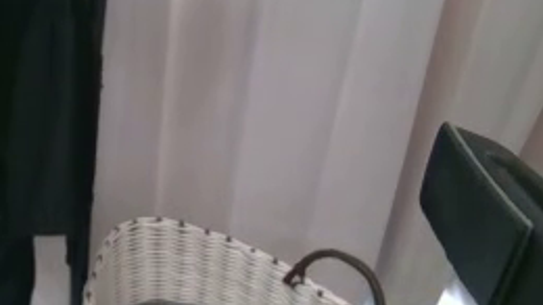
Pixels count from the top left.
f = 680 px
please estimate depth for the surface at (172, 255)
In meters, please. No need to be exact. 1.0m
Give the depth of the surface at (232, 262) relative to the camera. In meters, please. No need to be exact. 1.0m
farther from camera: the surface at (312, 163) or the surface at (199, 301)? The surface at (312, 163)
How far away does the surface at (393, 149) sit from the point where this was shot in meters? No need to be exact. 1.3m
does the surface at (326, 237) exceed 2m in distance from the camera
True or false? False
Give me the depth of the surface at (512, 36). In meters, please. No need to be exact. 1.3m
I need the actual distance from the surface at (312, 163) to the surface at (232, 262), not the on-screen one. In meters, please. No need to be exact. 0.3m
